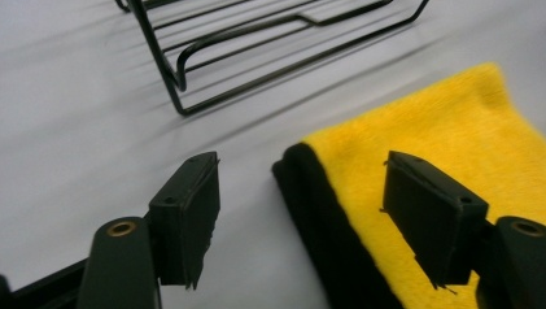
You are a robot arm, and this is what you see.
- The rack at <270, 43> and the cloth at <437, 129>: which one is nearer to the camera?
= cloth
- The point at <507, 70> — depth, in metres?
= 0.207
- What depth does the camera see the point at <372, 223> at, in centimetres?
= 13.5
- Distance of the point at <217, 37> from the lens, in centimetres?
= 19.6
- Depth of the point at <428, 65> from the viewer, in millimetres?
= 203
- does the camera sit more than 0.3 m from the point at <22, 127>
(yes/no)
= No
